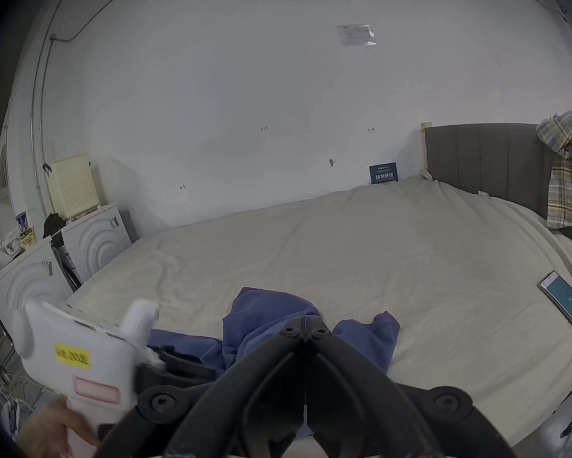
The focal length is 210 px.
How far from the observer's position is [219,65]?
95.5 cm

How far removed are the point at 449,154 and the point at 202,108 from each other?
1.390 metres

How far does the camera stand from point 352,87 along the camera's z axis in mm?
950

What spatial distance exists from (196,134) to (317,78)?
0.801 meters

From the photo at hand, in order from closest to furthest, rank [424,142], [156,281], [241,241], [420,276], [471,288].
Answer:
[471,288]
[420,276]
[156,281]
[241,241]
[424,142]

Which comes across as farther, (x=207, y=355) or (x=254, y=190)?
(x=254, y=190)

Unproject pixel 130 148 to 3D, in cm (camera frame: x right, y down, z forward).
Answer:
(-118.2, -59.8, 119.4)

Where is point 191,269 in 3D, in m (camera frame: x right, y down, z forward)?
(-0.312, 0.132, 0.626)

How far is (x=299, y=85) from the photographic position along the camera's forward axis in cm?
98.0

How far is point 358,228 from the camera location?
62.1cm

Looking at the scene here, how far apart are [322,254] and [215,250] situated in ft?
1.320

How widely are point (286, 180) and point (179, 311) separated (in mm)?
938

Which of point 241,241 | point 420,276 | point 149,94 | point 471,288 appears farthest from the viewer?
point 149,94

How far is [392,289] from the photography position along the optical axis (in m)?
0.346

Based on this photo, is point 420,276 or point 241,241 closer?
point 420,276

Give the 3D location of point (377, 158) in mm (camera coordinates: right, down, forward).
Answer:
(533, -419, 1088)

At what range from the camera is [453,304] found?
0.841 feet

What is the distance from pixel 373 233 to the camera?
56.3cm

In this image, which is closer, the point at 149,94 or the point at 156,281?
the point at 156,281

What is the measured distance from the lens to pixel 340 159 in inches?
43.92

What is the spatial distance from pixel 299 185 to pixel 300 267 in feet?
2.551

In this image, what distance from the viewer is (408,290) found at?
12.94 inches

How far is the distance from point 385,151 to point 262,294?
110.7cm
